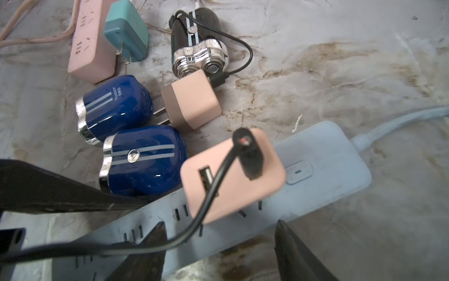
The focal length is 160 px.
Viewed upside down, would the tan adapter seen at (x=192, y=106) look lower in the photo than the teal charger?

no

For the teal charger to stay on its side of the gripper but get farther away, must it move left or right in the camera's view?

left

If the camera's view of one object were obstructed by the other after lining them up, which would be getting obstructed, the grey power strip or the teal charger?

the teal charger

From the camera's view, to which side is the grey power strip displaced from the gripper, left or right?

right

With col = 1 - int(2 * x / width), which index would the teal charger get, column 0 or column 1?

column 1

When rendering a z-buffer whose values increase with distance from the camera, which has the smaller value, the grey power strip or the teal charger?

the grey power strip

